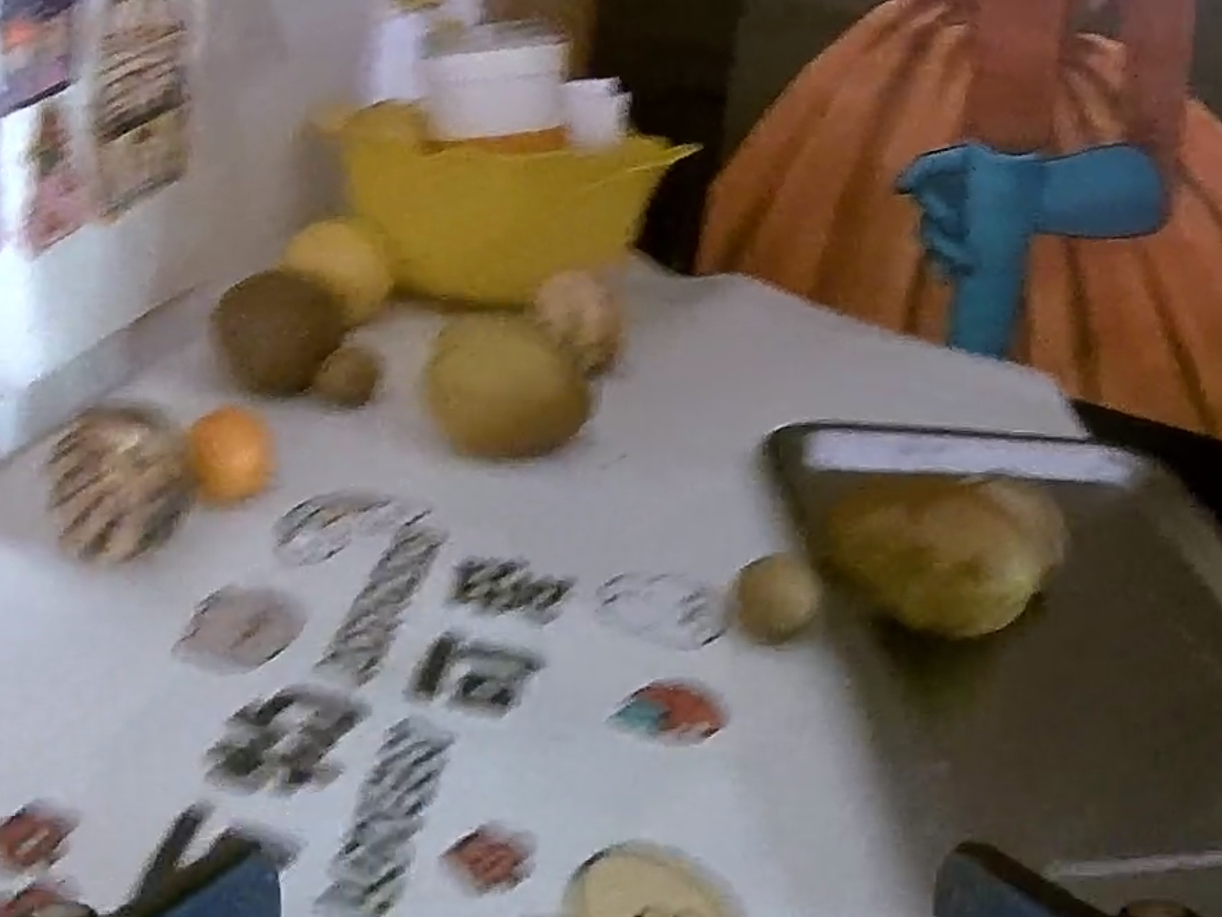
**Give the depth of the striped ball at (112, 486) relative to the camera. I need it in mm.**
278 millimetres from the camera.

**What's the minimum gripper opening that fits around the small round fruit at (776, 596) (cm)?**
Roughly 2.8 centimetres.

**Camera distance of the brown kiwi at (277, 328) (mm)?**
Around 409 millimetres.

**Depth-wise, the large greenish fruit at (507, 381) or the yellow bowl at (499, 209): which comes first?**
The closer one is the large greenish fruit.

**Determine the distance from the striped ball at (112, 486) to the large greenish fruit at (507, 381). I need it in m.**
0.159 metres

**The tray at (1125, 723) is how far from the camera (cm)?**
Roughly 30.3 centimetres from the viewpoint.

